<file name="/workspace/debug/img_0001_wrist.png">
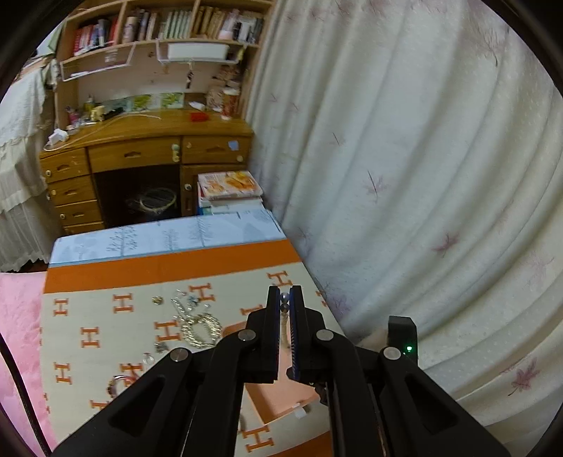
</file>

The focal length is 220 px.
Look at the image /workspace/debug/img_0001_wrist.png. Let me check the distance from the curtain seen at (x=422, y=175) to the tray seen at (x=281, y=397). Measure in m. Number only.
0.459
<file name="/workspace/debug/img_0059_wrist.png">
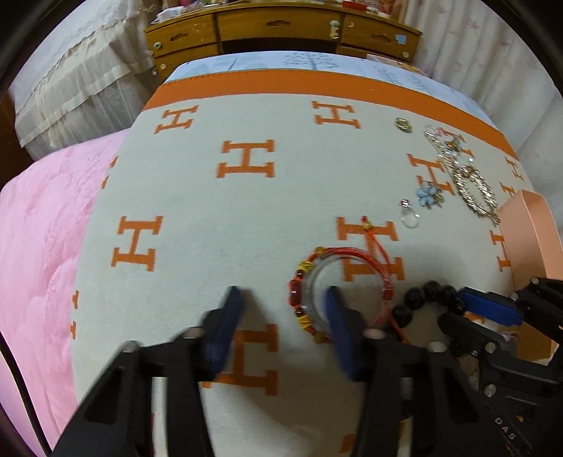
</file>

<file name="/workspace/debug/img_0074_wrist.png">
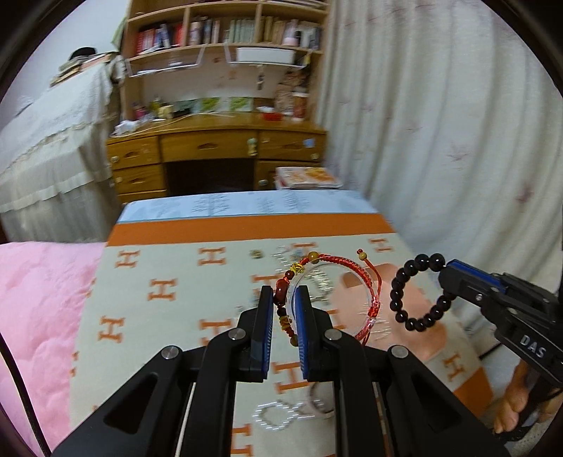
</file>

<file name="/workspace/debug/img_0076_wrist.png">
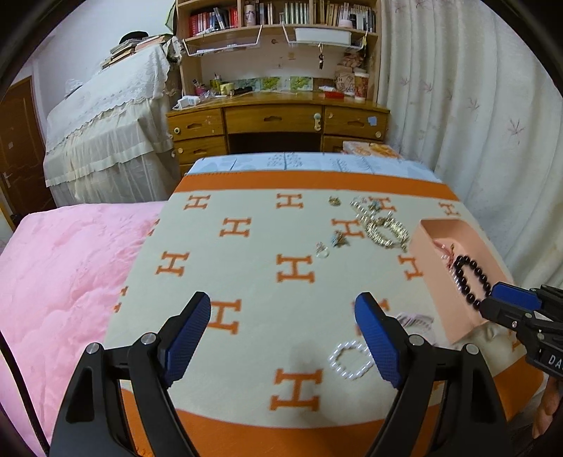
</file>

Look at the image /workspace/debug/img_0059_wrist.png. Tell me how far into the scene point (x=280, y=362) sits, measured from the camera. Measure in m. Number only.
0.111
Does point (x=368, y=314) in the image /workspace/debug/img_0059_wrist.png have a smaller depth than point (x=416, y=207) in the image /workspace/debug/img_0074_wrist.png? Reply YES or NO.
YES
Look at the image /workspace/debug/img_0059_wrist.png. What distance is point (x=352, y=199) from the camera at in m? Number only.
0.151
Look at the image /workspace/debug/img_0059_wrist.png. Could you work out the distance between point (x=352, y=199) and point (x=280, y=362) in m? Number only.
0.120
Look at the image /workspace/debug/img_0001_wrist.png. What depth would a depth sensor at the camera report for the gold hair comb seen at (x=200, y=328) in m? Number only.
0.356
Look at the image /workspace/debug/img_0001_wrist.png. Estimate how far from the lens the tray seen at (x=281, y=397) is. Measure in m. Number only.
0.298
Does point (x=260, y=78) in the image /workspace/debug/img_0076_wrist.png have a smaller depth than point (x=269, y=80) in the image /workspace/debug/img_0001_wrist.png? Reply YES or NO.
NO
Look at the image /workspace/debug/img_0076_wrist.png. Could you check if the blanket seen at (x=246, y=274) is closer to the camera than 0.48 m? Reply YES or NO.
YES
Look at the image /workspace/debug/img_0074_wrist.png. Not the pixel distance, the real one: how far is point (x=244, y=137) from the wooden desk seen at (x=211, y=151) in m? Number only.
0.174
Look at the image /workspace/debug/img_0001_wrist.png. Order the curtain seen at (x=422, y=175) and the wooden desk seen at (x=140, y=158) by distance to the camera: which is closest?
curtain
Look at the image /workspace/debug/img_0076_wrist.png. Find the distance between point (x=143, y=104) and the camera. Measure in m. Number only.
0.870
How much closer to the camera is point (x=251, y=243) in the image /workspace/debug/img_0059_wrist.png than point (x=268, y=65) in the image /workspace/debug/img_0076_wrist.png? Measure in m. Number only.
0.997
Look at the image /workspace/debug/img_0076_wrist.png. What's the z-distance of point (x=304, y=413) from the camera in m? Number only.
0.150
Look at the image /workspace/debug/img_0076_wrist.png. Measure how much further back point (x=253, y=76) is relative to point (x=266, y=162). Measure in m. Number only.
0.690
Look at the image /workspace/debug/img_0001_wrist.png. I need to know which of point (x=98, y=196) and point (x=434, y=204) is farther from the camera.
point (x=98, y=196)
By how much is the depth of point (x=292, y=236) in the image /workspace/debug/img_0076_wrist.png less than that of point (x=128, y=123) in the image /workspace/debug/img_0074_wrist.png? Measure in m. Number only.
0.518
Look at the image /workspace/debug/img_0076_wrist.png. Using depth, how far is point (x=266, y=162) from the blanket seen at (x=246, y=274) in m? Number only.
0.323
